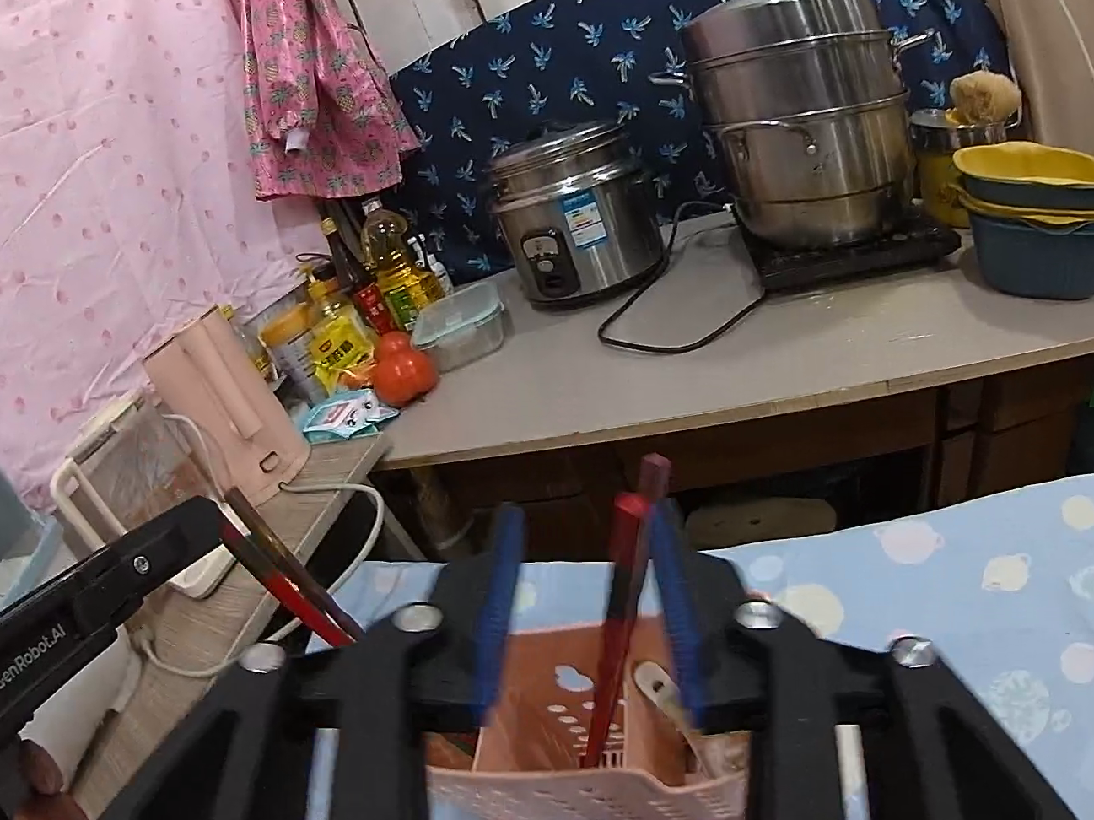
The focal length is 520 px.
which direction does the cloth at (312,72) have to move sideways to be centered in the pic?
right

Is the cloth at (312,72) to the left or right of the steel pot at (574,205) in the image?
left

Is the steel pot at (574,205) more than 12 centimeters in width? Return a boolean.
true

